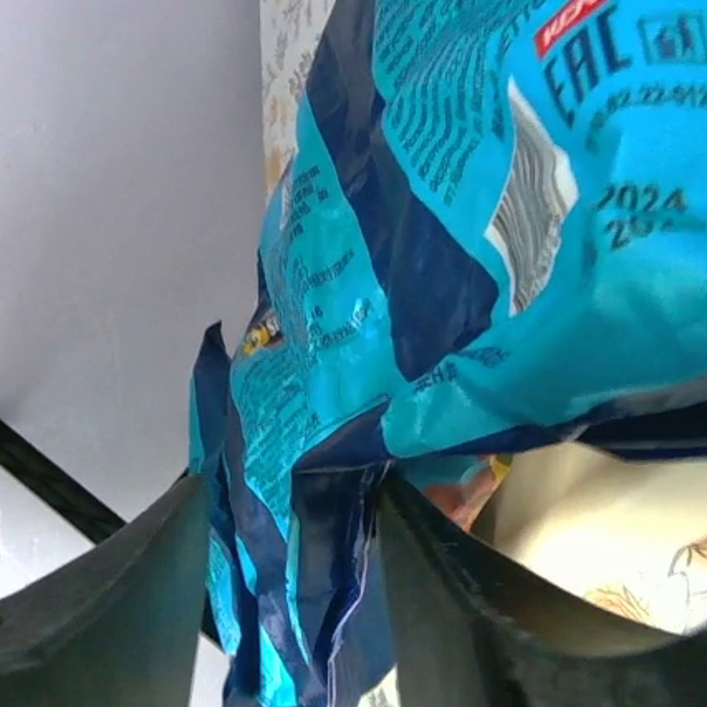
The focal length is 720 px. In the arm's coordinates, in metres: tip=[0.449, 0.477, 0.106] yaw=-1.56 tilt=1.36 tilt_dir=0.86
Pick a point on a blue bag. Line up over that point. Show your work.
Blue bag: pixel (628, 227)
Where the gripper would land: (313, 491)
Error right in the image ≈ 0.072 m
Error up in the image ≈ 0.049 m
Image right, in the arm's axes = (cos(yaw), sin(yaw)) = (cos(-1.56), sin(-1.56)) = (0.011, -1.000)
Image up, in the arm's axes = (-sin(yaw), cos(yaw)) = (1.000, 0.011)
Move = error right × image right + error up × image up = 0.072 × (0.011, -1.000) + 0.049 × (1.000, 0.011) = (0.050, -0.071) m
Target = tip + move = (0.449, 0.477) + (0.050, -0.071) = (0.499, 0.406) m
Distance to move = √(0.050² + (-0.071)²) = 0.087 m
Lined up already (within 0.02 m)? 0.087 ≥ 0.02, so no
